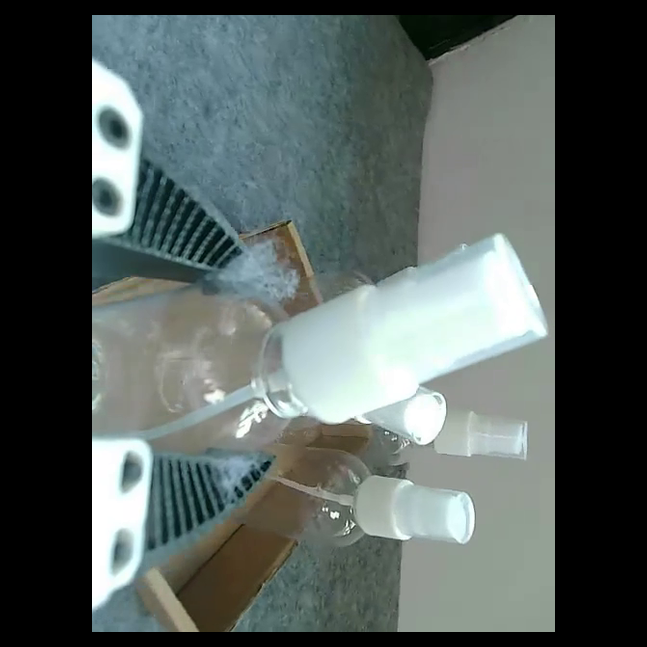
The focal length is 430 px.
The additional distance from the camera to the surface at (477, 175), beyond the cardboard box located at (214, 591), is 0.214 meters.
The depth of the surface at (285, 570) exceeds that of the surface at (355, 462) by 0.087 meters.
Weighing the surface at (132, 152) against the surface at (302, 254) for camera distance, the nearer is the surface at (132, 152).
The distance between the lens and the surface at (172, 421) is 0.102 meters.
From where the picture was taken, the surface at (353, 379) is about 0.085 meters away.
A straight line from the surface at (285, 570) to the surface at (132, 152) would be 0.274 meters long.
